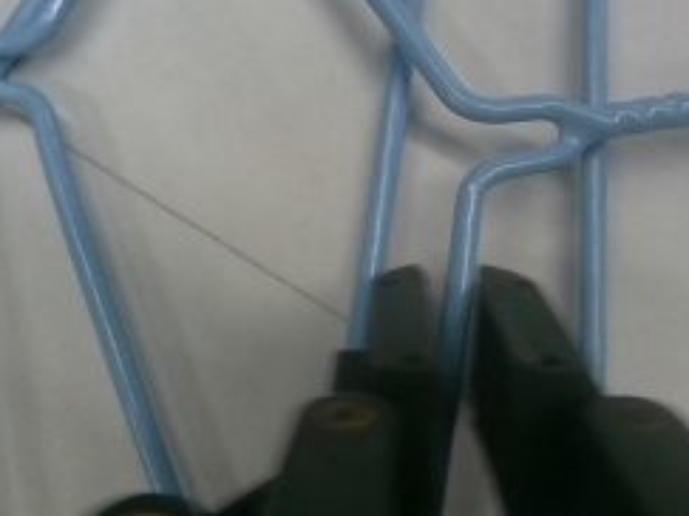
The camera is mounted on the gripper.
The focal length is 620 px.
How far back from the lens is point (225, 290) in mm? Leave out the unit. 115
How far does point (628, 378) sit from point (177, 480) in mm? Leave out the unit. 84
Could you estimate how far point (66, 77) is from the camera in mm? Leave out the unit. 122
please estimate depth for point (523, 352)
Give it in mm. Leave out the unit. 72
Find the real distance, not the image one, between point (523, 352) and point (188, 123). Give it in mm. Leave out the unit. 78
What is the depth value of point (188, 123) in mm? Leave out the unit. 119
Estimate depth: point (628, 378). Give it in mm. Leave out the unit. 107
